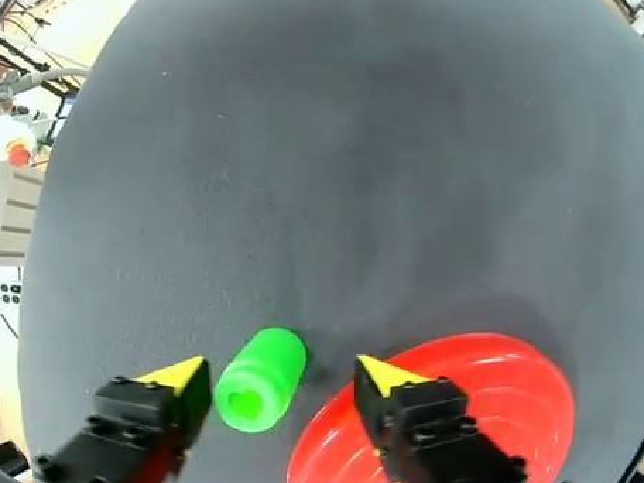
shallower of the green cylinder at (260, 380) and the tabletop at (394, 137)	The green cylinder
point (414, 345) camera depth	4.9 inches
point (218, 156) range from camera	5.5 inches
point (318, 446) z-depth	4.0 inches
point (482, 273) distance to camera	4.9 inches
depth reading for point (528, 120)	5.1 inches
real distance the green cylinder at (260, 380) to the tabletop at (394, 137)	4.6 inches
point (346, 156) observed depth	5.3 inches
